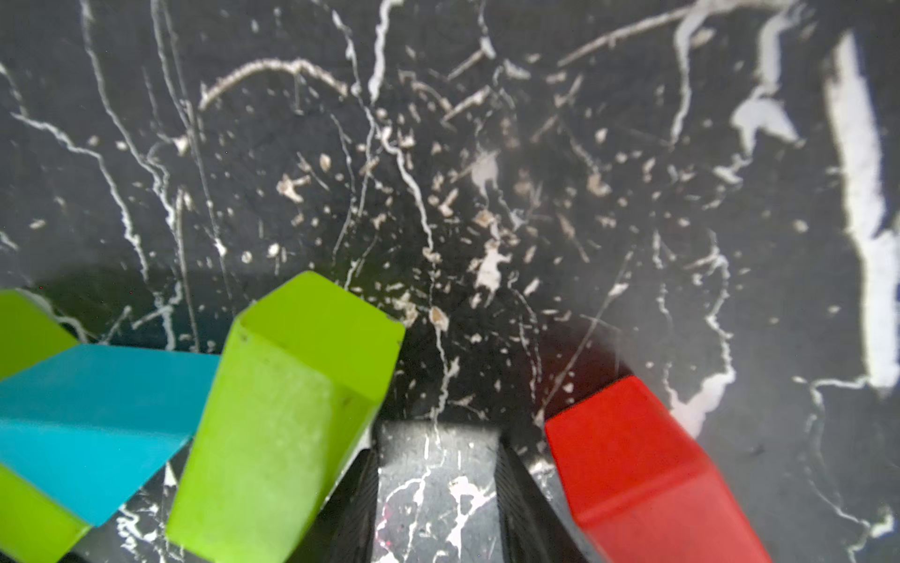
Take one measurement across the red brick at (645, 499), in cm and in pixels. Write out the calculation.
Actual span ≈ 2.8 cm
Edges: (585, 535), (711, 460)
Span in pixels = sqrt((711 - 585)^2 + (535 - 460)^2) = 147 px
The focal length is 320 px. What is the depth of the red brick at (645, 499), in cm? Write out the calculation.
Depth = focal length * actual span / span in pixels = 320 * 2.8 / 147 = 6.1 cm
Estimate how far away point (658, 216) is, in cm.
7.3
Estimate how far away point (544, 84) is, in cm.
6.7
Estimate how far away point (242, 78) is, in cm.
7.0
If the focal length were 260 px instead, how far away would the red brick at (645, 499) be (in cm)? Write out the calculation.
Depth = focal length * actual span / span in pixels = 260 * 2.8 / 147 = 5.0 cm
